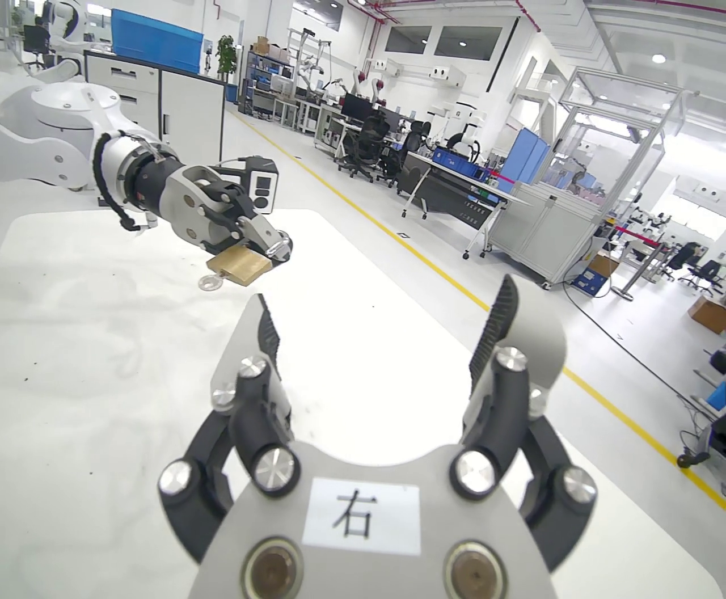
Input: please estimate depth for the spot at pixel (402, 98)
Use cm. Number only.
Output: 621.8
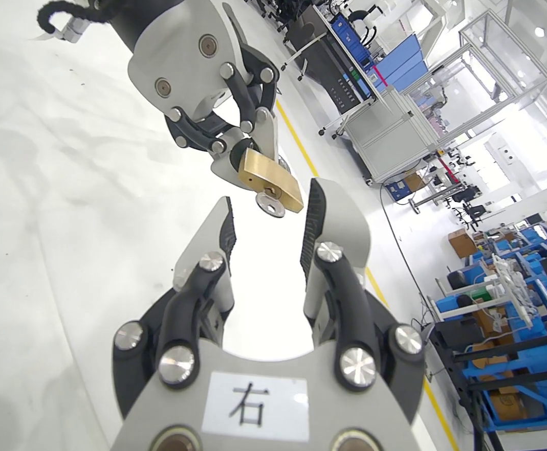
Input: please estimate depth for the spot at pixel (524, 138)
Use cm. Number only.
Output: 444.5
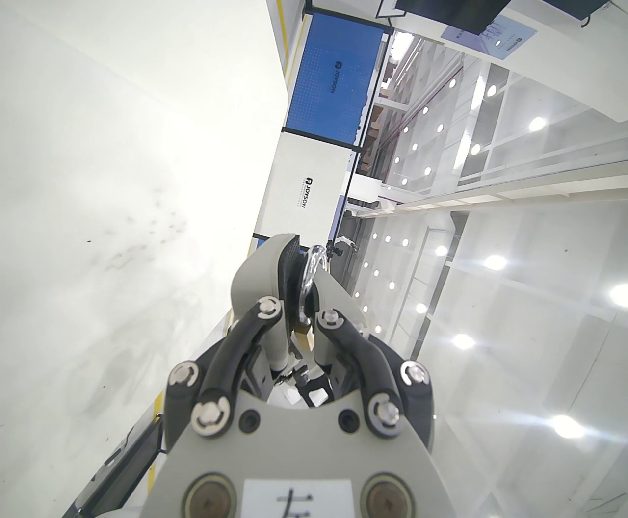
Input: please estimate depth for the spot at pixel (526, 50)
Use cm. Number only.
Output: 219.6
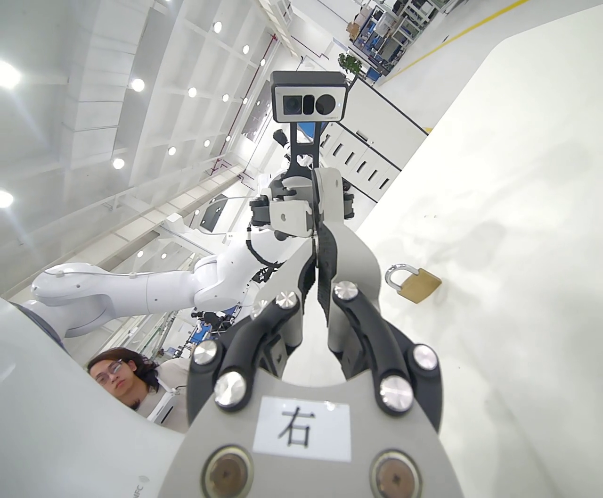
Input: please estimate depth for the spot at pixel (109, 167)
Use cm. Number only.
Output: 344.9
